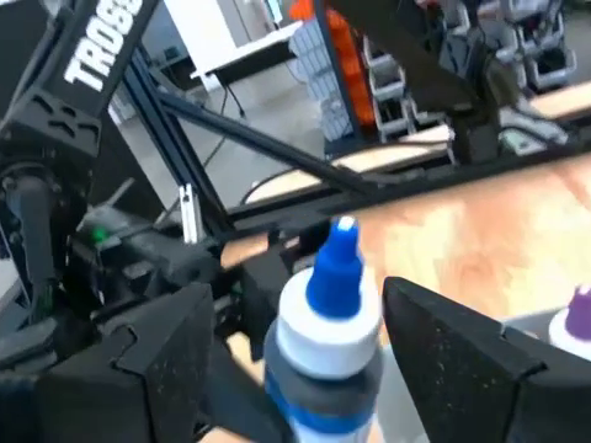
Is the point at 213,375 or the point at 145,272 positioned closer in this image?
the point at 213,375

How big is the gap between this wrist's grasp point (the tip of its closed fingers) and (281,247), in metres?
0.087

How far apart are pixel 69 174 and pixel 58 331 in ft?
0.313

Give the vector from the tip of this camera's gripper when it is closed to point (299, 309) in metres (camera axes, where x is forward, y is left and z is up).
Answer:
(-0.003, 0.000, -0.005)

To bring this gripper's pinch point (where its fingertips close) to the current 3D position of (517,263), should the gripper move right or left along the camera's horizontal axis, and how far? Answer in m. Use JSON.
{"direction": "right", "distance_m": 0.194}

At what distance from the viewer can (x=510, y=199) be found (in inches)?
17.38

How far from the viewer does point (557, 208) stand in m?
0.406

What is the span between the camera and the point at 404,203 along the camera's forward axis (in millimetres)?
508

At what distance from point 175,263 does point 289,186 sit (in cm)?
46.2

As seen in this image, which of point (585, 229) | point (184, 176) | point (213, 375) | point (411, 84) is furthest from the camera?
point (184, 176)

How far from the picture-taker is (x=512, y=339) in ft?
0.237

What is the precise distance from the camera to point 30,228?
0.587 feet

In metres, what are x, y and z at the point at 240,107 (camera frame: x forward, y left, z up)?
(4.332, 0.611, 1.251)

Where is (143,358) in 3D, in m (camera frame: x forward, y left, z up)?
(0.060, 0.024, -0.022)

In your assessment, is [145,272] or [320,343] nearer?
[320,343]

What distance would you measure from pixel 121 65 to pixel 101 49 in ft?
0.043

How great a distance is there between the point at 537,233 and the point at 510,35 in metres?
1.835

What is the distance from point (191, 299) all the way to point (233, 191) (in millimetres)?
2792

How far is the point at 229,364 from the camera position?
136 millimetres

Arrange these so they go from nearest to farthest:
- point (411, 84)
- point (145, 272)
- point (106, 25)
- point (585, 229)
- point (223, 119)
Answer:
1. point (145, 272)
2. point (106, 25)
3. point (585, 229)
4. point (411, 84)
5. point (223, 119)

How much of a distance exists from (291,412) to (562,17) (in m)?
2.205

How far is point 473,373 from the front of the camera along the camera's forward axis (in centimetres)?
7.1

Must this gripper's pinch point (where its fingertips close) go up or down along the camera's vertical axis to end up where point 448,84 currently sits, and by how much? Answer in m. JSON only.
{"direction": "up", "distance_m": 0.159}

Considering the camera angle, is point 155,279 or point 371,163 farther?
point 371,163

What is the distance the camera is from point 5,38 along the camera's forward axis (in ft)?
6.309

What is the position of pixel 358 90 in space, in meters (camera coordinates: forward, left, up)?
(2.240, -0.345, 0.727)

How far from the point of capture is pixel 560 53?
183.6 centimetres
